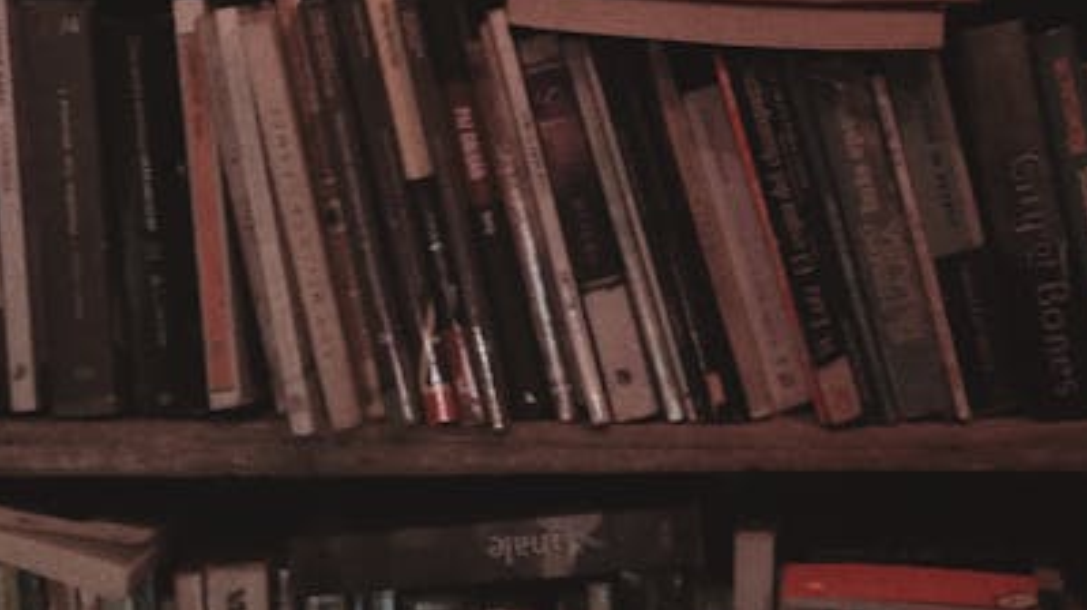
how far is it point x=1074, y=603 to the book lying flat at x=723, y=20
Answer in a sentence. I'd say 0.38 m.
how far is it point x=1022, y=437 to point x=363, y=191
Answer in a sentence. I'd say 0.38 m.
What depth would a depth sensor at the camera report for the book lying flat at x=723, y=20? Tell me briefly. Roughly 1.36 m.
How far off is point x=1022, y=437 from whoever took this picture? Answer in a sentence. Point x=1022, y=437 sits about 1.37 m away.
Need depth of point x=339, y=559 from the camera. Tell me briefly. About 1.38 m.
